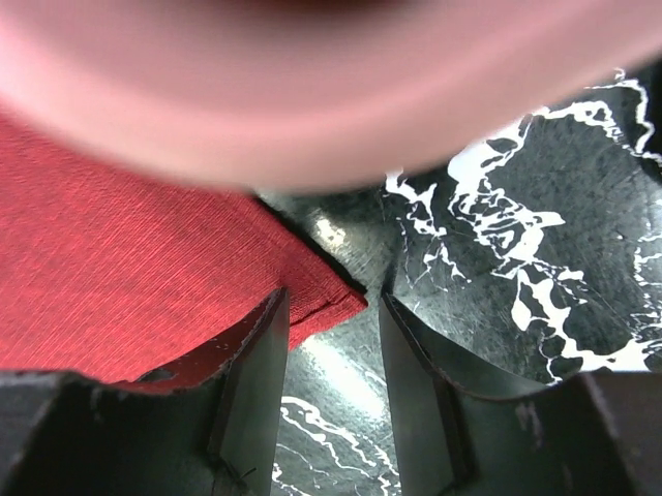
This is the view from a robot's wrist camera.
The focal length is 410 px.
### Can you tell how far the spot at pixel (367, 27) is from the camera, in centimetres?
Around 9.7 cm.

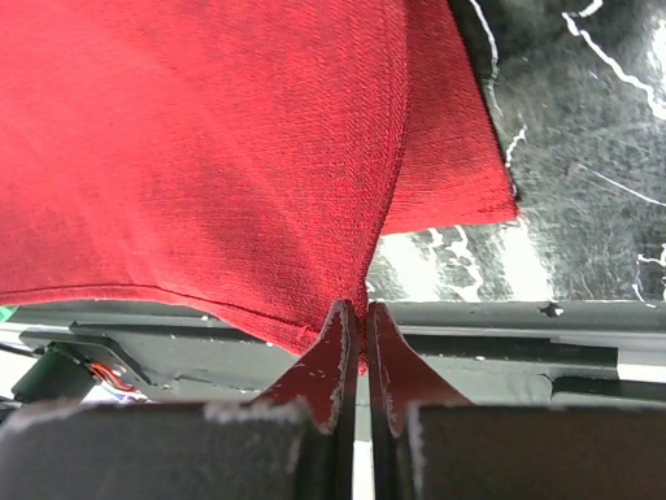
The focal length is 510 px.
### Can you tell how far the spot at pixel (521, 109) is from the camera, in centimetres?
Around 16.5 cm.

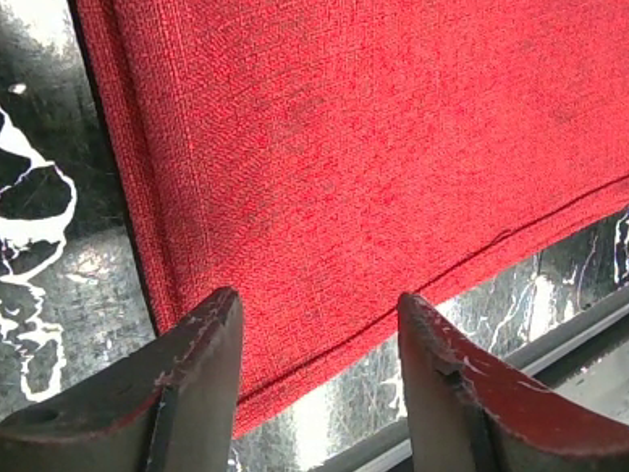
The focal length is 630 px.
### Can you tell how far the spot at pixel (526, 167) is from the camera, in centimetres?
Around 24.4 cm.

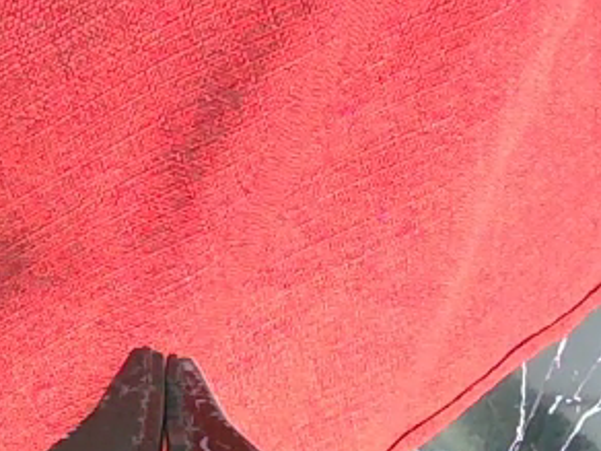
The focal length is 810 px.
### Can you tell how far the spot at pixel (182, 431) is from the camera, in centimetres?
Around 10.1 cm.

